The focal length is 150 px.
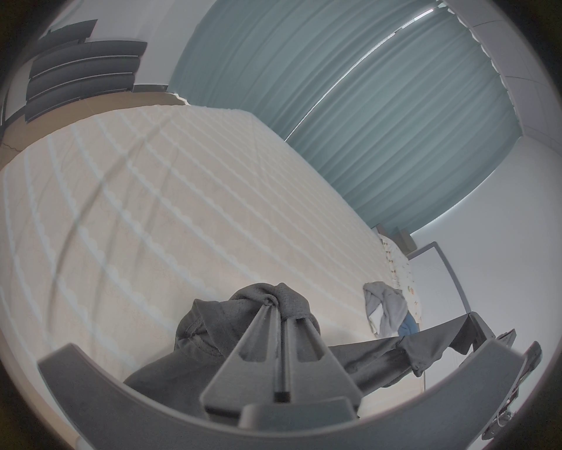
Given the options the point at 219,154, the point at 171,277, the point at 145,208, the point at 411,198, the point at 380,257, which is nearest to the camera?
the point at 171,277

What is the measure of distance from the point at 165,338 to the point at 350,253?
27.26 inches

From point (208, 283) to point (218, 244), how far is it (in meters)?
0.079

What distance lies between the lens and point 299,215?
1.763 ft

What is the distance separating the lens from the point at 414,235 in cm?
136.7

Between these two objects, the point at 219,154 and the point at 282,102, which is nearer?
the point at 219,154

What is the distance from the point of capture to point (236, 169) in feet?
1.495

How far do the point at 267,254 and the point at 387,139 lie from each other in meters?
1.418

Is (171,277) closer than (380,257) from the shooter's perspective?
Yes

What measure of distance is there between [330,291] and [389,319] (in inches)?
11.57

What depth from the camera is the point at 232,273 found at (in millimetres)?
265

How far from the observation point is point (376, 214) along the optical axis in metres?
1.458

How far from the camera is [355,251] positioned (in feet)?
2.287

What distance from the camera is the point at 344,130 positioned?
3.636ft

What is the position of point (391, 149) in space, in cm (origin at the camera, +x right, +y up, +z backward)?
(98.0, 66.2, -105.9)

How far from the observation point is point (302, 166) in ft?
2.977

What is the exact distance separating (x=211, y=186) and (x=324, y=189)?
29.61 inches

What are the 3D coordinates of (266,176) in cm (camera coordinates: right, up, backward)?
(-5.0, 18.1, -55.0)

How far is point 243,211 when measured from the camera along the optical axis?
0.375 meters

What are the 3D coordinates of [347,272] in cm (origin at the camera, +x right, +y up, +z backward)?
(25.5, -18.2, -53.4)

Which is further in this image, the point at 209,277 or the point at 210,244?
the point at 210,244

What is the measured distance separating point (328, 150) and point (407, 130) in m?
0.746

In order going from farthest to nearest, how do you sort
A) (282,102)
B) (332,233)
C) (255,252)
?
(282,102)
(332,233)
(255,252)
